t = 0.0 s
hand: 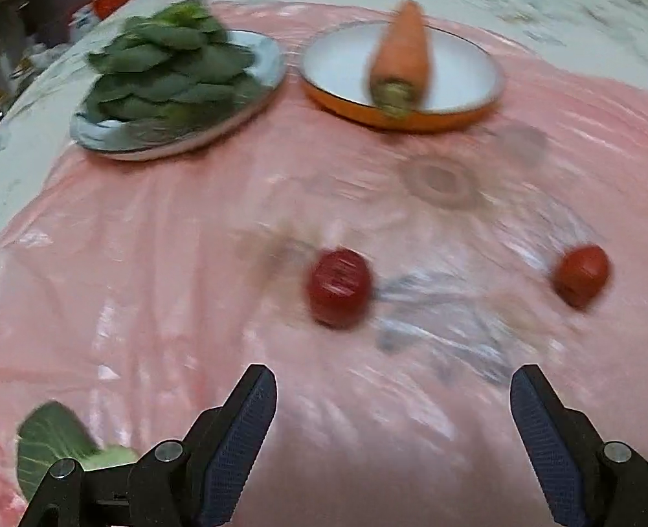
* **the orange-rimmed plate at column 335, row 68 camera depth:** 12.0 inches.
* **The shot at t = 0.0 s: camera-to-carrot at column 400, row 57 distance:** 9.6 inches.
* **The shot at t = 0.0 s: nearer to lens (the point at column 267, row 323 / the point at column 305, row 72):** The point at column 267, row 323.
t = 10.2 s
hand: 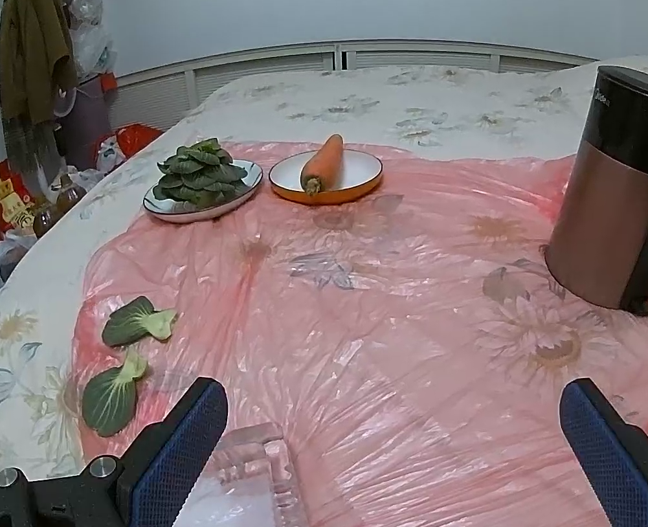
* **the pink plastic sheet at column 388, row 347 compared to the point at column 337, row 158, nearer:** The pink plastic sheet at column 388, row 347.
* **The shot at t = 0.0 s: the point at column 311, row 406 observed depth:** 6.5 inches.
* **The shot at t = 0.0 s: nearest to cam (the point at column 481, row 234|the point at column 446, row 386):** The point at column 446, row 386.
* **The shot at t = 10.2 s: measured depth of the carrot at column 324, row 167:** 21.1 inches.
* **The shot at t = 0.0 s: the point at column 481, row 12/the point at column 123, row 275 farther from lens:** The point at column 481, row 12.
